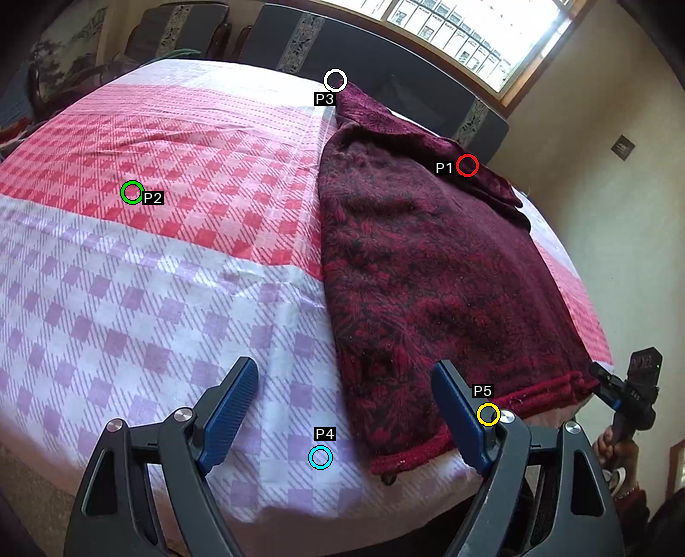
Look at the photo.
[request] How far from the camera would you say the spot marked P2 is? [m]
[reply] 0.141
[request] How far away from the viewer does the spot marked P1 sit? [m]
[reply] 0.399
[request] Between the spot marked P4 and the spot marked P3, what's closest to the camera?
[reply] spot marked P4
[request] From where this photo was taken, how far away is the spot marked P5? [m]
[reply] 0.069
